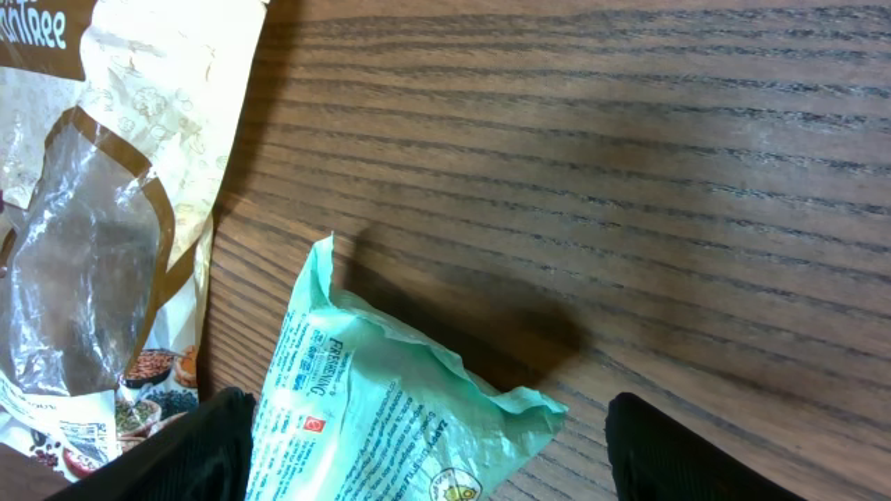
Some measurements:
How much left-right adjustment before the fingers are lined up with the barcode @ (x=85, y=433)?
Something like 4.8 in left.
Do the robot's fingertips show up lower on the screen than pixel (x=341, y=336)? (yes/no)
Yes.
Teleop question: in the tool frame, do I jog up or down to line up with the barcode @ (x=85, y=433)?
It's down.
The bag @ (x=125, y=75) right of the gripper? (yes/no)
No
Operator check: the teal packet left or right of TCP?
For the teal packet, it's left.
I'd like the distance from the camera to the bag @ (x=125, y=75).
That's 4.9 in.
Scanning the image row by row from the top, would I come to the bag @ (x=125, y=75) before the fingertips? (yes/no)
Yes.
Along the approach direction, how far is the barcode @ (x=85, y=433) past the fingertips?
About 1.6 in.
